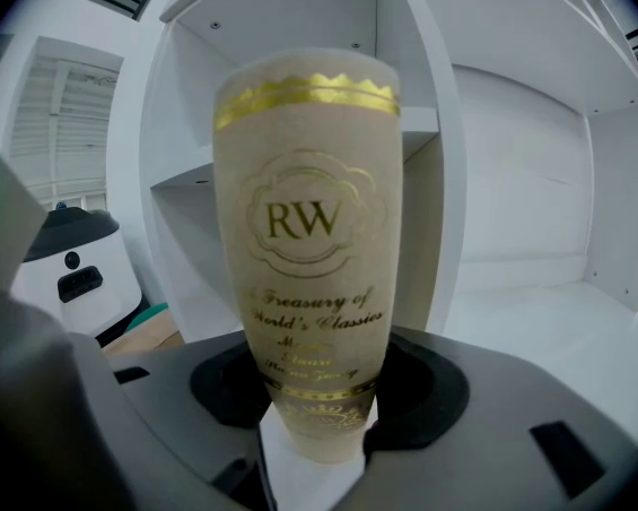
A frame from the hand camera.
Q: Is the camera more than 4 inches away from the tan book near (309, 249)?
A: No
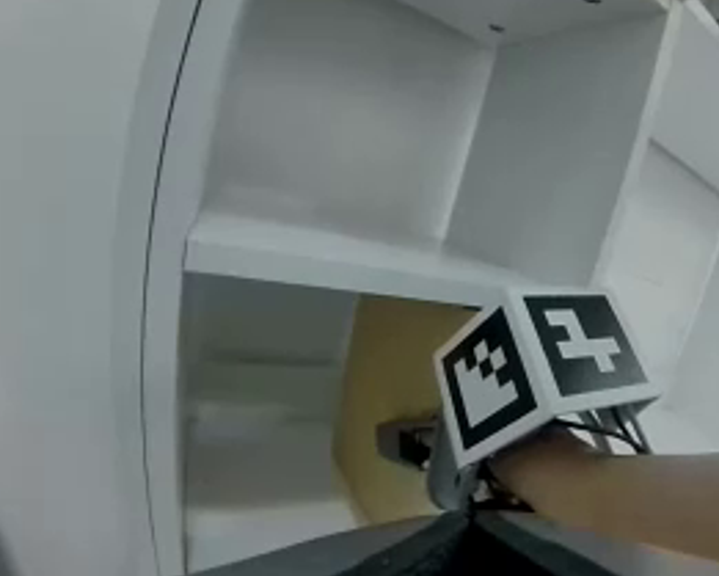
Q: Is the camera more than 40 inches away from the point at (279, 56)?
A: No
